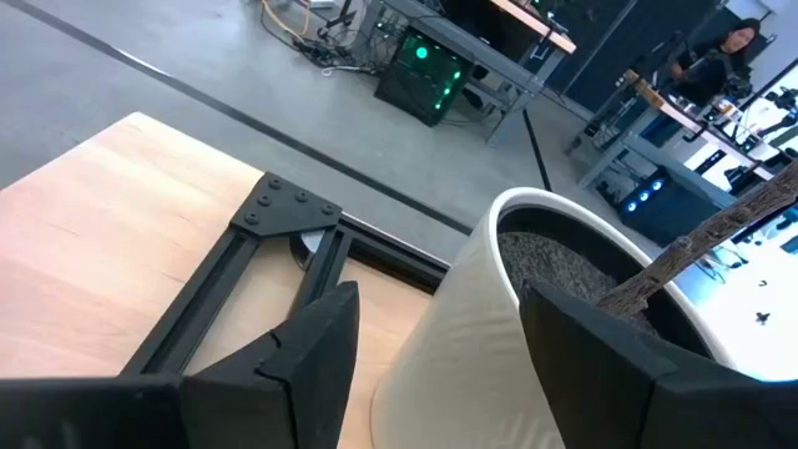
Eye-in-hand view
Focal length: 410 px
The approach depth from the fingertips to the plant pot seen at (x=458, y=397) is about 0.02 m.
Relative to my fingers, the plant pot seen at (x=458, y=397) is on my right.
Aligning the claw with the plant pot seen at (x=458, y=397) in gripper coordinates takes 0.01 m right and 0.06 m down.
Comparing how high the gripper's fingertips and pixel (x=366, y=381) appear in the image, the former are higher.
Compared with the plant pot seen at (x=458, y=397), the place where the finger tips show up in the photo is higher.
